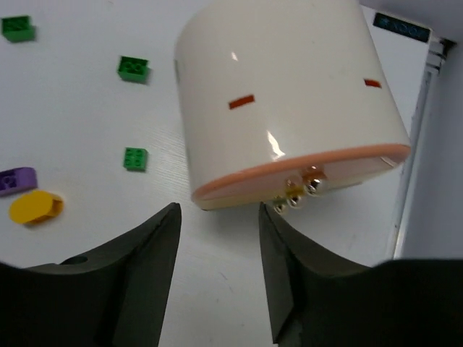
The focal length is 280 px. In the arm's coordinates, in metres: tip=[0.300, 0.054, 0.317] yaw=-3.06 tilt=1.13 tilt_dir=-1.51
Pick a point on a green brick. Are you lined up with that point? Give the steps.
Green brick: at (135, 157)
Where the gripper would land if it went straight down: (221, 234)
Error right in the picture ≈ -0.137 m
Error up in the picture ≈ 0.118 m
Picture right, in the arm's axes = (cos(yaw), sin(yaw)) = (cos(-3.06), sin(-3.06)) = (-0.997, -0.082)
Picture up, in the arm's axes = (-sin(yaw), cos(yaw)) = (0.082, -0.997)
Move = error right × picture right + error up × picture up = -0.137 × (-0.997, -0.082) + 0.118 × (0.082, -0.997) = (0.146, -0.106) m
Target = tip + move = (0.300, 0.054) + (0.146, -0.106) = (0.446, -0.052) m
Distance to move = √(0.146² + (-0.106)²) = 0.180 m
Lined up (within 0.02 m)? 0.180 ≥ 0.02, so no
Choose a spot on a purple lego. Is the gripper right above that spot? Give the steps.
Purple lego: at (18, 180)
Where the gripper would land if it went straight down: (221, 234)
Error right in the picture ≈ -0.312 m
Error up in the picture ≈ 0.078 m
Picture right, in the arm's axes = (cos(yaw), sin(yaw)) = (cos(-3.06), sin(-3.06)) = (-0.997, -0.082)
Picture up, in the arm's axes = (-sin(yaw), cos(yaw)) = (0.082, -0.997)
Move = error right × picture right + error up × picture up = -0.312 × (-0.997, -0.082) + 0.078 × (0.082, -0.997) = (0.317, -0.052) m
Target = tip + move = (0.300, 0.054) + (0.317, -0.052) = (0.617, 0.002) m
Distance to move = √(0.317² + (-0.052)²) = 0.321 m
Lined up (within 0.02 m)? 0.321 ≥ 0.02, so no
